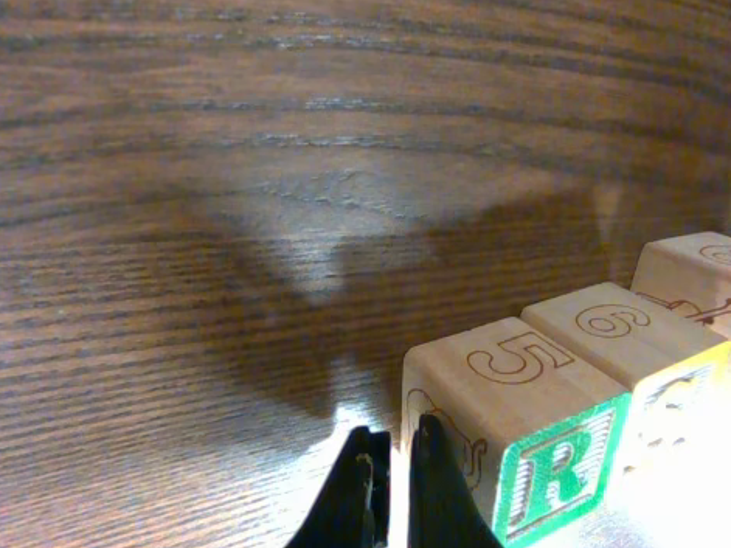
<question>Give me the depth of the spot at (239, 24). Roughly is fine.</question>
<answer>3 inches</answer>
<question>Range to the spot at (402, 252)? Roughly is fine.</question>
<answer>4 inches</answer>
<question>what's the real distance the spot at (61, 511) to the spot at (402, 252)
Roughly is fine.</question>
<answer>3 inches</answer>
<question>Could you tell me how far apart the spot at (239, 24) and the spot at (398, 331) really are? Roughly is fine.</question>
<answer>2 inches</answer>
